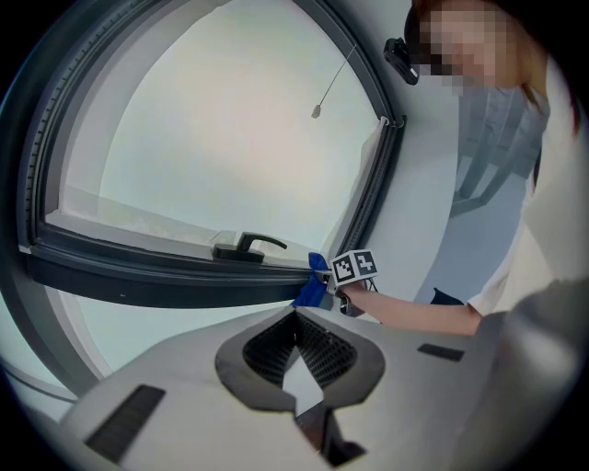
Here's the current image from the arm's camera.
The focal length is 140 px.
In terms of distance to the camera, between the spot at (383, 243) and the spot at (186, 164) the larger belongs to the spot at (383, 243).
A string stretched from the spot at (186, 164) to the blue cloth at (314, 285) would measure 17.1 inches.
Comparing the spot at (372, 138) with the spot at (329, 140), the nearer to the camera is the spot at (329, 140).
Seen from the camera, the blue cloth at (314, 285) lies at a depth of 16.2 inches.
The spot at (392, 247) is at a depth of 17.7 inches.
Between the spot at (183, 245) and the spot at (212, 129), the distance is 8.6 inches.
